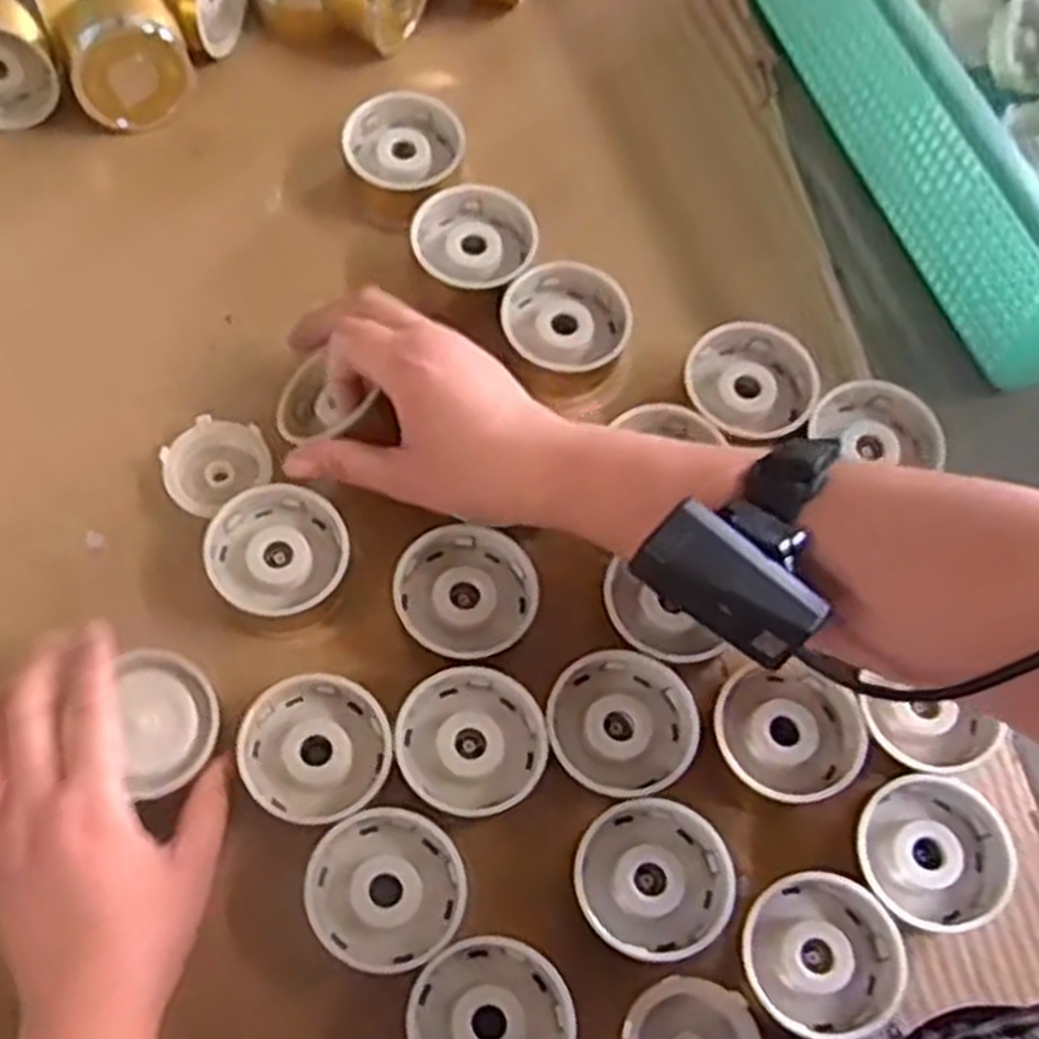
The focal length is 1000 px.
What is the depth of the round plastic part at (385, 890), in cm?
43.7
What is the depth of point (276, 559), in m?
0.485
